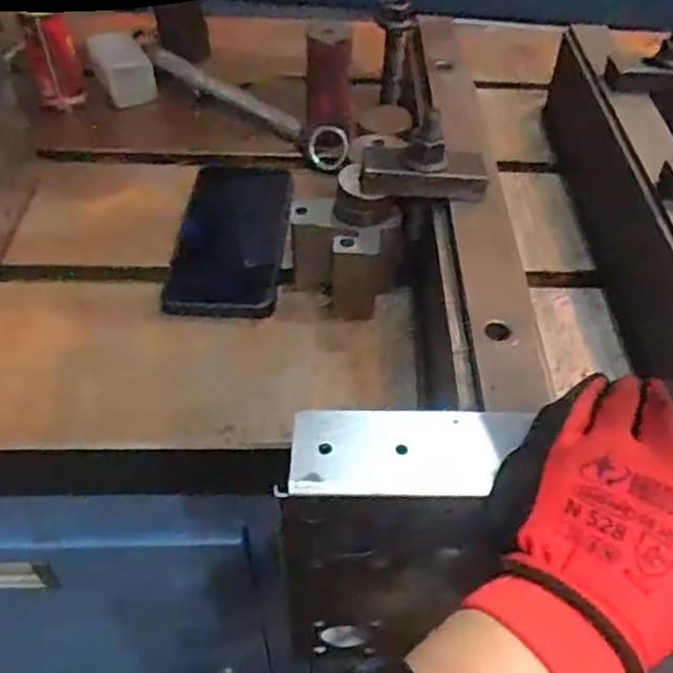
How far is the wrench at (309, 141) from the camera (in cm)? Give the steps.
Edges: (142, 48), (350, 147)
Actual span parallel to the image plane ≈ 21.7 cm
Span in the image = √((350 - 142)² + (147 - 48)²) = 230 px
Focal length ≈ 680 px
Depth = focal length · actual span / span in the image = 680 · 21.7 / 230 = 64.2 cm
